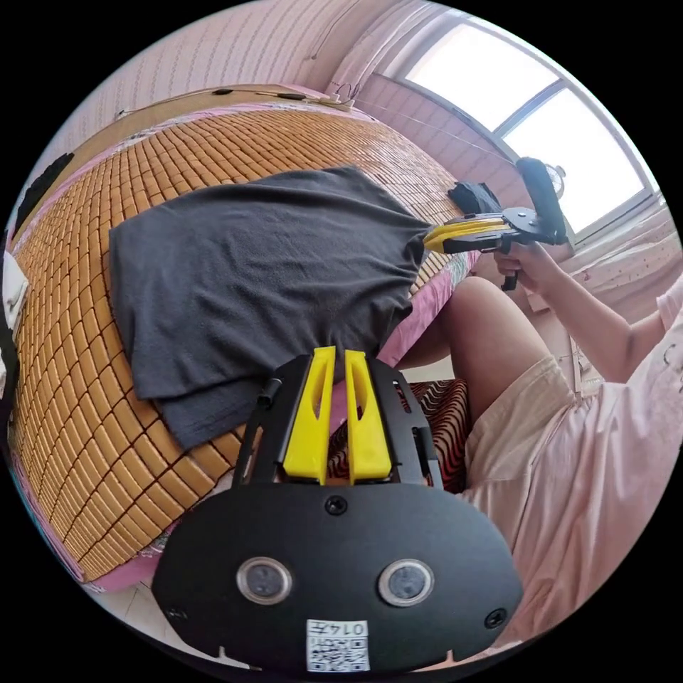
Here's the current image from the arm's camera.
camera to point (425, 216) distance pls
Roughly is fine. 18 in
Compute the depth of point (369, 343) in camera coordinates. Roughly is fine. 10 in
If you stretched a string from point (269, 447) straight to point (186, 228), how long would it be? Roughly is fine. 13 in
